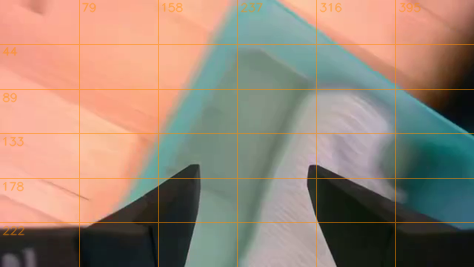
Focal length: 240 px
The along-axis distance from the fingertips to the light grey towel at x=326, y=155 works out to 6.9 centimetres.
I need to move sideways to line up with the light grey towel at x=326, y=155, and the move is 5.7 centimetres to the right.
